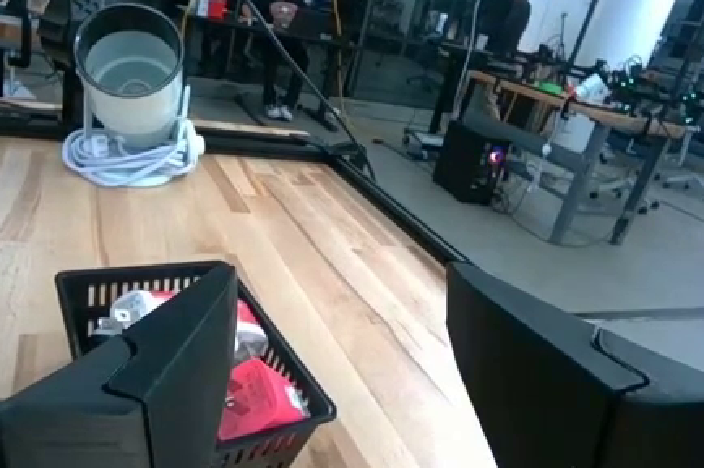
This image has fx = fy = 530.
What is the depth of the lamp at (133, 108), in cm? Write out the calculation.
Actual size ≈ 20.1 cm
Endpoints: (133, 4), (133, 185)
Apparent size = 185 − 4 = 181 px
Depth = focal length × actual size ÷ apparent size = 530 × 20.1 ÷ 181 = 58.9 cm
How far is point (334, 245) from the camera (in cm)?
57.0
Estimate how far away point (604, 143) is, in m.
2.976
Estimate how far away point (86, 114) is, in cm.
61.4
